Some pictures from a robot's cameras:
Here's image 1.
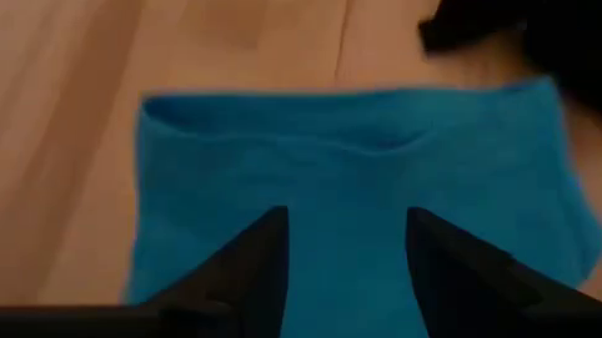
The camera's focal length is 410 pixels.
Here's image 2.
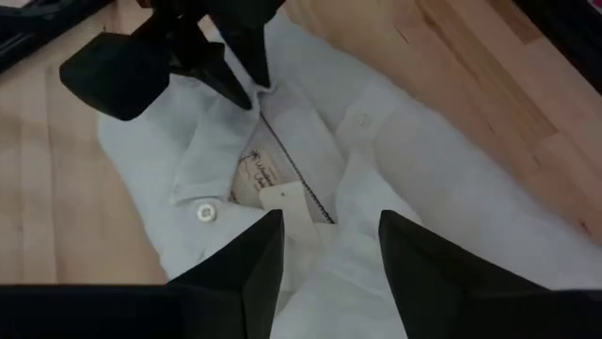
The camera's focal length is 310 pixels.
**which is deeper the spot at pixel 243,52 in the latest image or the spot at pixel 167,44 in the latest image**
The spot at pixel 243,52 in the latest image

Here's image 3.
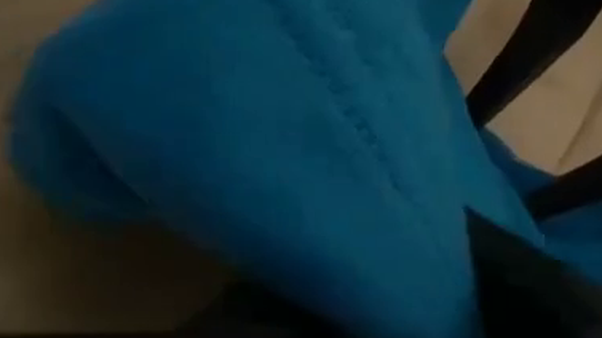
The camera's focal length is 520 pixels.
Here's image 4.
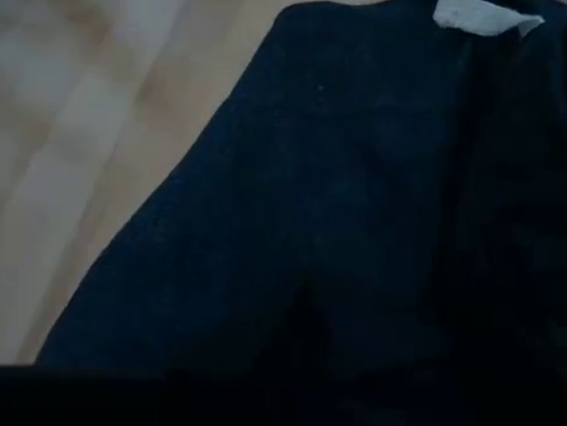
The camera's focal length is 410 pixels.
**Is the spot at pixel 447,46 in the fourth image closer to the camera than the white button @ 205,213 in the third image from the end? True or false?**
True

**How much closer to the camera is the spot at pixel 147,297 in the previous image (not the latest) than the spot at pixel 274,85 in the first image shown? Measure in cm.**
11.0 cm

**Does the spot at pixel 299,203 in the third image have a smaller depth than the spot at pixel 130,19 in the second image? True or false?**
True

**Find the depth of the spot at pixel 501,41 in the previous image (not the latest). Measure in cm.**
Approx. 24.2 cm

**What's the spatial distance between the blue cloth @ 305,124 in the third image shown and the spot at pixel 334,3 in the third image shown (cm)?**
Approx. 2.0 cm

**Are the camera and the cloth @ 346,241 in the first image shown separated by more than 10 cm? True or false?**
True

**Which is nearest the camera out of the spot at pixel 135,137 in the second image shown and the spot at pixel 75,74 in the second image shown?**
The spot at pixel 75,74 in the second image shown

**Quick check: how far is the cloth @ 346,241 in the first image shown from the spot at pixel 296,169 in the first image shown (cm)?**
Approx. 4.3 cm

